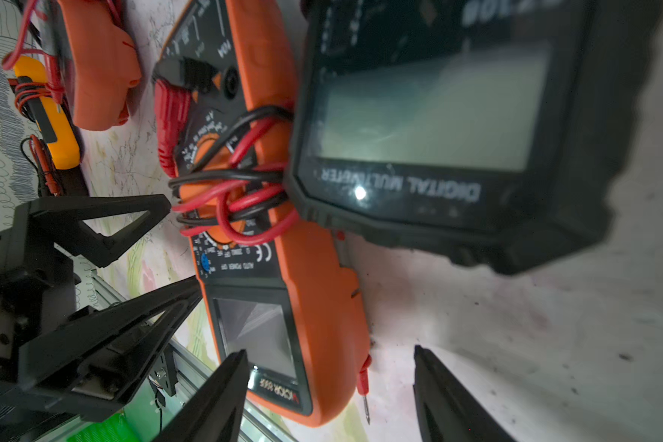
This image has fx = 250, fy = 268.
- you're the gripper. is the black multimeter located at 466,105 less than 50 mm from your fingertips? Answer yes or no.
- no
